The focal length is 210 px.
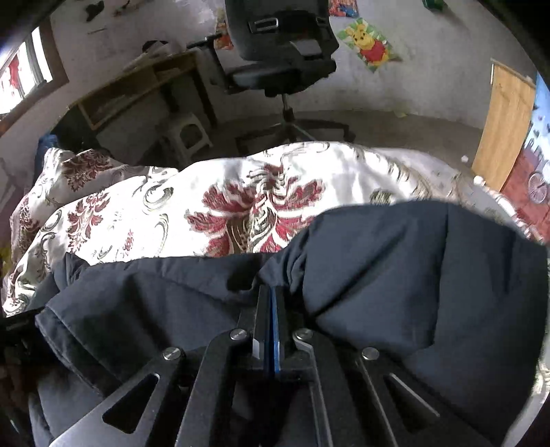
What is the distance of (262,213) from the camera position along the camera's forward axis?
19.8 cm

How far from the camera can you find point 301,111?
1.365 m

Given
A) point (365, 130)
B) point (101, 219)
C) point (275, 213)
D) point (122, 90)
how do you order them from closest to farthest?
point (275, 213), point (101, 219), point (122, 90), point (365, 130)

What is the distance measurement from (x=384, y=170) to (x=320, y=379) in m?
0.185

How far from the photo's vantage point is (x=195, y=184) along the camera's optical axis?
0.230m

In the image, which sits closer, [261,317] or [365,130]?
[261,317]

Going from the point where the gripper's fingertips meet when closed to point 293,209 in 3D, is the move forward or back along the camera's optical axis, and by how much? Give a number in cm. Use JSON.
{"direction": "forward", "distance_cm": 4.4}

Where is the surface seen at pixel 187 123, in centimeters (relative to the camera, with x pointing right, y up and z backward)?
(-52.0, 71.8, -109.5)

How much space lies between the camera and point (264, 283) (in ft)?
0.405

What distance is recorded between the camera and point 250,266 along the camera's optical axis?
13.0cm

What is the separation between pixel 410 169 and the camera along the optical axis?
164 millimetres

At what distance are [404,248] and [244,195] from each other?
0.549 ft

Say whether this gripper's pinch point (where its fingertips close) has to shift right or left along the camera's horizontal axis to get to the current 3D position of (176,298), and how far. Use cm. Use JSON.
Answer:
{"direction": "left", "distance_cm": 5.7}

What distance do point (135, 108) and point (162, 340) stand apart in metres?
1.484

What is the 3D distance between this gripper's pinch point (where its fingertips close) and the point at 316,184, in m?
0.105

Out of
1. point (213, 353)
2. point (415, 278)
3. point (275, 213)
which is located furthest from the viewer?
point (275, 213)

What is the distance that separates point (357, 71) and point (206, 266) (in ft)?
5.256

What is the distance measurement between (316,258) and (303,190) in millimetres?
81

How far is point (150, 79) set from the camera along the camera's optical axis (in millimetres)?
686

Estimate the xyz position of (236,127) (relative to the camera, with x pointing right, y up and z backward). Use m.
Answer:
(-0.258, 0.834, -1.398)

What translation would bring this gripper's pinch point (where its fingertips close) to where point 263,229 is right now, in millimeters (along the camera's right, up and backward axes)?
(-8, 45, -53)

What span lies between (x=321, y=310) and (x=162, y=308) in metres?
0.096

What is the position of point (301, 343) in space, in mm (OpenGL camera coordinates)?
(11, -39, -72)

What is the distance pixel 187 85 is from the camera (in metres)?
1.160

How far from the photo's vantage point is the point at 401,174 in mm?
162

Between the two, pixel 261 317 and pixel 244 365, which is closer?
pixel 244 365

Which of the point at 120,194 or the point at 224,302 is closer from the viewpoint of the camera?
the point at 224,302
